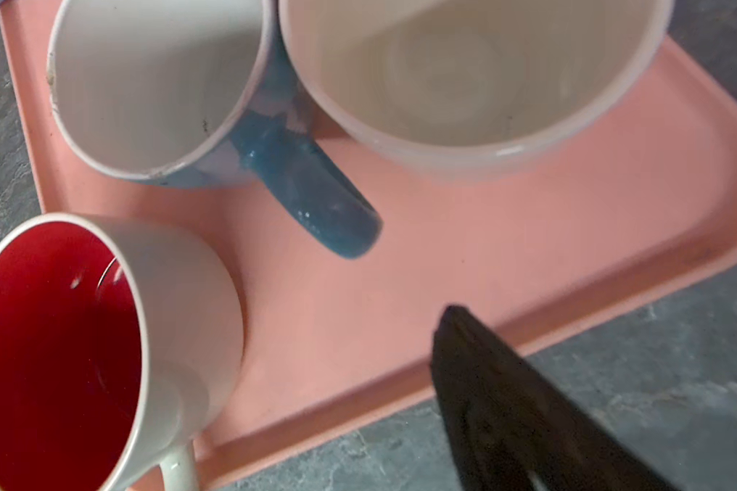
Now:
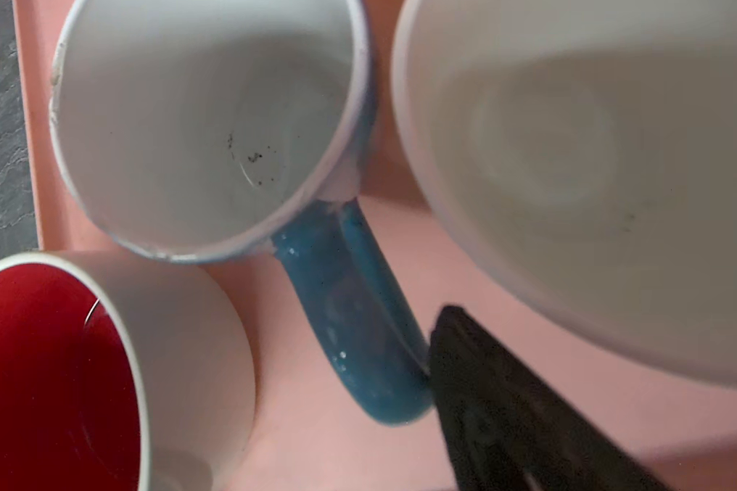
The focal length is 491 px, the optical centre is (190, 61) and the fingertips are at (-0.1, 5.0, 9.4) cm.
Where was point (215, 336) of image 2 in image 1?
[204, 275]
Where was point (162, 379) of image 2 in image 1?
[158, 300]
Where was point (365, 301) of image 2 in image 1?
[317, 173]
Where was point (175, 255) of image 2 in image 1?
[162, 170]
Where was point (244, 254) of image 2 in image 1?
[218, 179]
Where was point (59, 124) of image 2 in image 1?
[59, 110]
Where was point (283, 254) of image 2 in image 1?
[245, 159]
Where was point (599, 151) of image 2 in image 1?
[480, 71]
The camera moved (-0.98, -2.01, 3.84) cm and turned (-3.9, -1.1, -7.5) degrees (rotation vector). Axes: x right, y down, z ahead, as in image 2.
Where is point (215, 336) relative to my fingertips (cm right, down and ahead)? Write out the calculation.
Same point in image 1: (204, 275)
Lens distortion: small
With the camera's turn undone = (204, 275) rotated by (3.9, 1.1, 7.5) degrees = (188, 237)
Disparity in y = 237 - 336 = -99 px
Pixels from centre = 237 - 61 = 176 px
Depth = (focal length * move down - pixels from centre * move ahead) / disparity = (491 * (-2.01) - 176 * 3.84) / (-99) = (-986.91 - 675.84) / (-99) = -1662.75 / (-99) = 16.8 cm
Right of the camera ~ 0.8 cm
Down from the camera ~ 8.8 cm
From the fingertips = (right, down, depth) - fingertips = (0.8, 8.8, 16.8) - (-0.1, 5.0, 9.4) = (0.9, 3.8, 7.4) cm
Would the fingertips close on that exact spot? no
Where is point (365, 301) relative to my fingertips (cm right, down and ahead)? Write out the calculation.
Same point in image 1: (317, 173)
Lens distortion: small
With the camera's turn undone = (317, 173) rotated by (3.9, 1.1, 7.5) degrees = (312, 155)
Disparity in y = 155 - 301 = -146 px
Pixels from centre = 155 - 61 = 94 px
Depth = (focal length * move down - pixels from centre * move ahead) / disparity = (491 * (-2.01) - 94 * 3.84) / (-146) = (-986.91 - 360.96) / (-146) = -1347.87 / (-146) = 9.2 cm
Right of the camera ~ 3.3 cm
Down from the camera ~ 4.2 cm
From the fingertips = (right, down, depth) - fingertips = (3.3, 4.2, 9.2) - (-0.1, 5.0, 9.4) = (3.4, -0.8, -0.2) cm
Would the fingertips close on that exact spot? maybe
